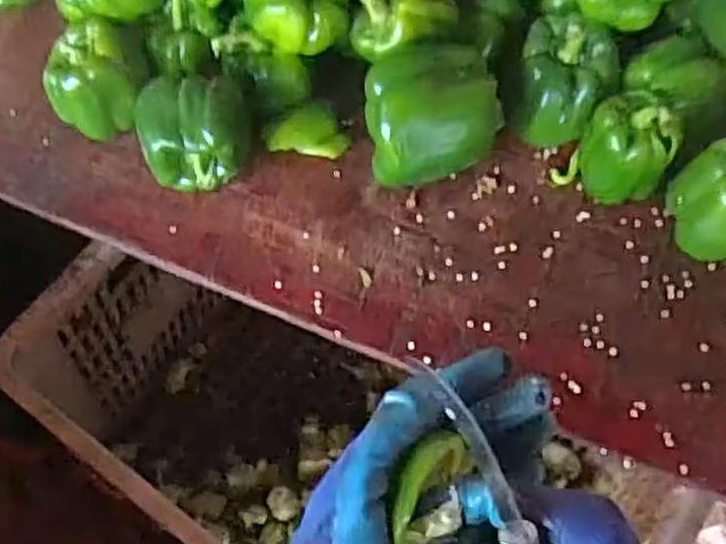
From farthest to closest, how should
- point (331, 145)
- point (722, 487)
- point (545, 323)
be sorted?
1. point (331, 145)
2. point (545, 323)
3. point (722, 487)

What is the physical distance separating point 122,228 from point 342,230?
0.552ft

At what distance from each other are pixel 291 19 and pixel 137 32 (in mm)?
139

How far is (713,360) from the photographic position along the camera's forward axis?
1.724 feet

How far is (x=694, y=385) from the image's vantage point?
20.31 inches

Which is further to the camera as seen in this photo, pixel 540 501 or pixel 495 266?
pixel 495 266

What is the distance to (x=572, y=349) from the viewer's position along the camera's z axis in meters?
0.529

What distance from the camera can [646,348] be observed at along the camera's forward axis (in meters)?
0.529

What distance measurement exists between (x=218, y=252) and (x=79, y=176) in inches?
5.52

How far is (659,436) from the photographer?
501 millimetres

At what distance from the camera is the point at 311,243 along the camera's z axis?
566 millimetres

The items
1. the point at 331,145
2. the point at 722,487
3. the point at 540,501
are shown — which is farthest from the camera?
the point at 331,145

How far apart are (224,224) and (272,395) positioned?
0.353 meters

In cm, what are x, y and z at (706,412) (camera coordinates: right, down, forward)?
(21.6, 9.2, 50.7)

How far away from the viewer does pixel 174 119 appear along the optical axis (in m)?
0.535

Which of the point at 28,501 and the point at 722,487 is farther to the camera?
the point at 28,501

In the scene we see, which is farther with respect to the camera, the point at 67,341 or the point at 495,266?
the point at 67,341

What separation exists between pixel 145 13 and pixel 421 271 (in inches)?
11.83

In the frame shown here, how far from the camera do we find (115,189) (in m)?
0.590

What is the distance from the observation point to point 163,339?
81.3cm

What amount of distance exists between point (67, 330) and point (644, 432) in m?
0.462

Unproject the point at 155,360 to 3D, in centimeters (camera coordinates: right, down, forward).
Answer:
(-23.3, 9.9, 81.9)

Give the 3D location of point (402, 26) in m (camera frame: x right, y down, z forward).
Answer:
(0.025, -0.170, 0.559)
